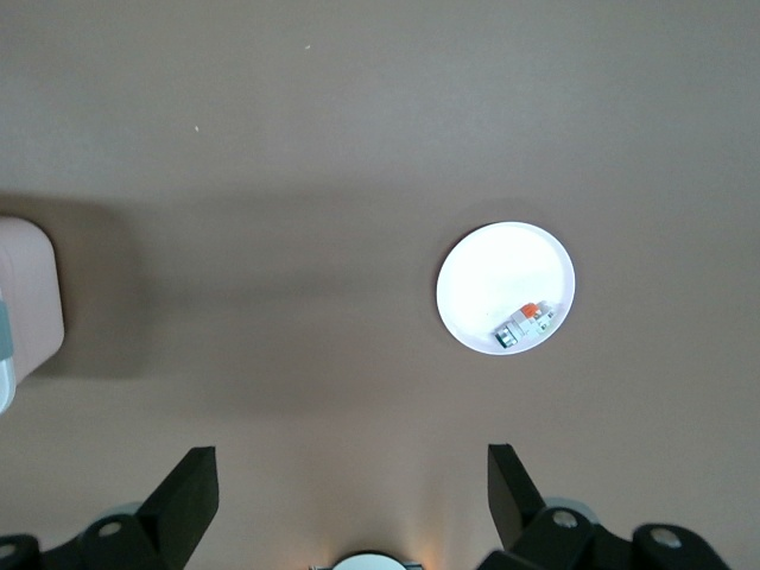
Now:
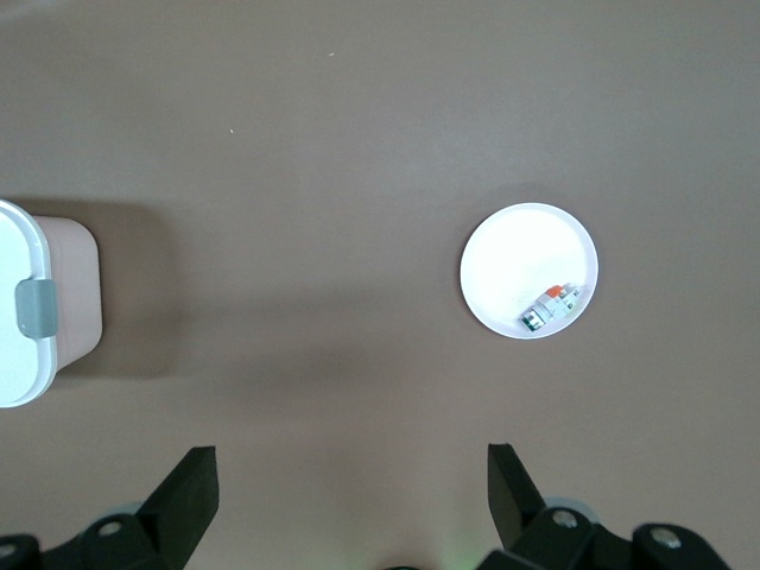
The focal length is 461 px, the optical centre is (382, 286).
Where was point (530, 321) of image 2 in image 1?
[503, 338]
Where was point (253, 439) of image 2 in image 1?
[225, 438]
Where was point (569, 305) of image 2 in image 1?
[543, 326]
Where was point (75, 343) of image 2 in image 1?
[34, 352]
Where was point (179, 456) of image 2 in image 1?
[151, 451]
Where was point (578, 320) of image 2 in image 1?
[552, 337]
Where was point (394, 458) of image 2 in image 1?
[364, 458]
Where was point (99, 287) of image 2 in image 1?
[57, 289]
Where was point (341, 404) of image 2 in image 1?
[312, 407]
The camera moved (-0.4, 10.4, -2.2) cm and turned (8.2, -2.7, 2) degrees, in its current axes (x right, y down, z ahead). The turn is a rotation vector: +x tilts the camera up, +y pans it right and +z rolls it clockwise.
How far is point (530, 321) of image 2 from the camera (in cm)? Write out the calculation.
Match in image 1: (503, 338)
Lens distortion: small
With the camera's turn undone = (503, 338) rotated by (-8.2, 2.7, -2) degrees = (533, 403)
Parallax in y = 403 - 321 = 82 px
Pixels from centre = 403 - 286 = 117 px
Depth = (focal length · move down - pixels from centre · move ahead) / parallax = (461 · 10.4 - 117 · (-2.2)) / 82 = (4794.4 - (-257.4)) / 82 = 5051.8 / 82 = 61.6 cm
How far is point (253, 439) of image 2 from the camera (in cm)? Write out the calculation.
Match in image 1: (225, 438)
Lens distortion: small
With the camera's turn undone = (225, 438) rotated by (-8.2, 2.7, -2) degrees = (247, 518)
Parallax in y = 518 - 439 = 79 px
Pixels from centre = 518 - 286 = 232 px
Depth = (focal length · move down - pixels from centre · move ahead) / parallax = (461 · 10.4 - 232 · (-2.2)) / 79 = (4794.4 - (-510.4)) / 79 = 5304.8 / 79 = 67.1 cm
